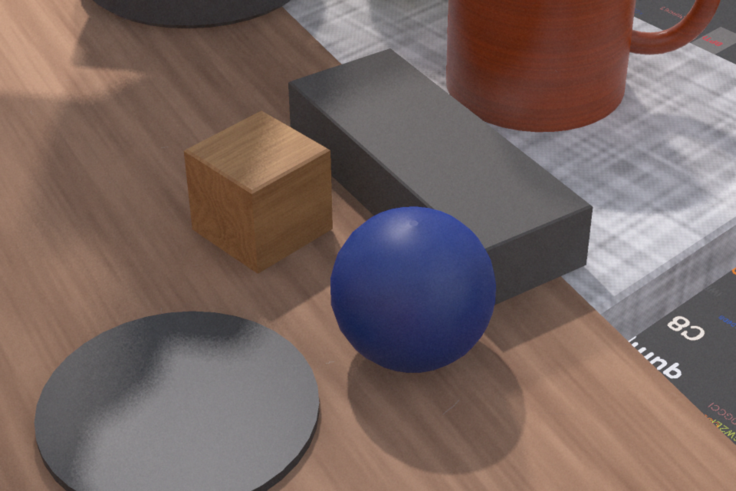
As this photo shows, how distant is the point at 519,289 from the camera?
0.515 meters

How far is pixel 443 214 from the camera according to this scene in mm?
469

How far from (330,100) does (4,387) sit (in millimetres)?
178

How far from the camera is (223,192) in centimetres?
51.8

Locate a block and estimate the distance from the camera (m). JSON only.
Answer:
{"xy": [441, 166], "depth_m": 0.533}

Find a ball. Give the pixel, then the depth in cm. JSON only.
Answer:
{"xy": [412, 289], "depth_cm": 44.8}

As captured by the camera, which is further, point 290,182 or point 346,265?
point 290,182

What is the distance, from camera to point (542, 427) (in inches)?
18.26

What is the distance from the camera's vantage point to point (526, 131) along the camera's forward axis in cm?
60.5

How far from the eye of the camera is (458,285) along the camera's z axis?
1.483ft

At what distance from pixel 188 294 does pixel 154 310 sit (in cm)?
1.5

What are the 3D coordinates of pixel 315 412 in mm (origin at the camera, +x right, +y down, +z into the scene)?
(-18, 56, 465)

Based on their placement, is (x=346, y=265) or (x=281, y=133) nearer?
(x=346, y=265)

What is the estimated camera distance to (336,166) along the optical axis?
570mm

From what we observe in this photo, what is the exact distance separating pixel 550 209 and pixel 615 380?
0.228 ft

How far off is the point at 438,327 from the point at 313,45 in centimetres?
24.8

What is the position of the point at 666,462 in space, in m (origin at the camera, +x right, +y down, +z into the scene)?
(0.097, 0.070, 0.451)

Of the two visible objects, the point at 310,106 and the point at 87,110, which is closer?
the point at 310,106

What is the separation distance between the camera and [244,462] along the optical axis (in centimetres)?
44.7
